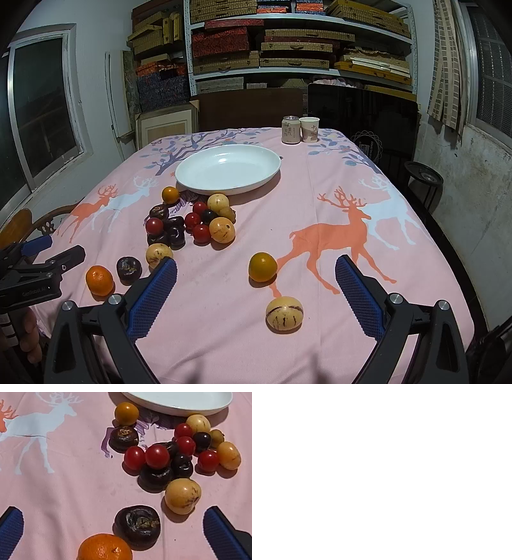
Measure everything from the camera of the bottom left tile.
Operator: How wide should I open the fingers to get around the dark persimmon seen at (x=138, y=525) (centimeters)?
Robot: Looks like 4.3 centimeters.
Operator: How far from the camera would you say the dark persimmon seen at (x=138, y=525) is (centimeters)?
Robot: That's 20.7 centimeters.
